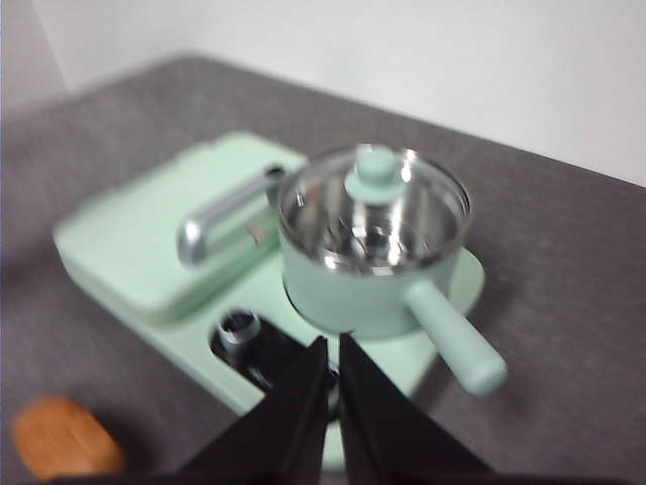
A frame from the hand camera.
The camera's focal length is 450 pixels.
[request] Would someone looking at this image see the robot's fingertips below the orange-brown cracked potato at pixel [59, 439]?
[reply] No.
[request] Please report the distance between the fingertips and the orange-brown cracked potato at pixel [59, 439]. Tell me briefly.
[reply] The orange-brown cracked potato at pixel [59, 439] is located 30.5cm from the end effector's fingertips.
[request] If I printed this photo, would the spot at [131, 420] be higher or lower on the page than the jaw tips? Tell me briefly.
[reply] In the photo, the spot at [131, 420] appears lower than the jaw tips.
